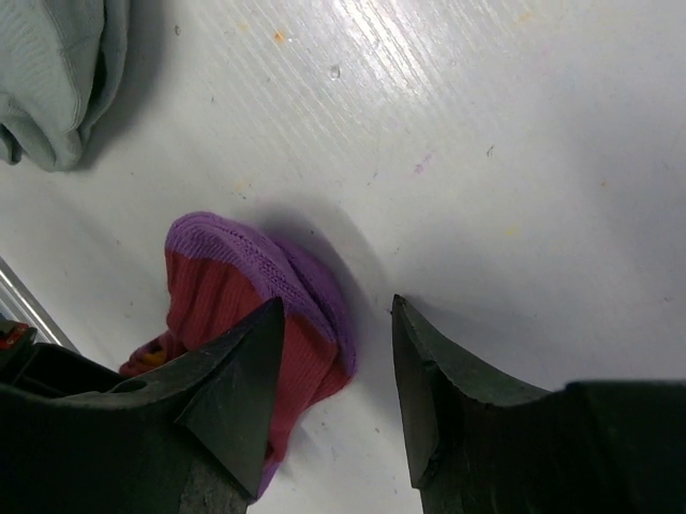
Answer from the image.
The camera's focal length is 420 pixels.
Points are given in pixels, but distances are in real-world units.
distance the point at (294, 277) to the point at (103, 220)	5.5 inches
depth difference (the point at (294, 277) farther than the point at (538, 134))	1.7 inches
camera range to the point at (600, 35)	3.5 inches
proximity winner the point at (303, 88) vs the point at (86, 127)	the point at (303, 88)
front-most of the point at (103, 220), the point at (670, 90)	the point at (670, 90)
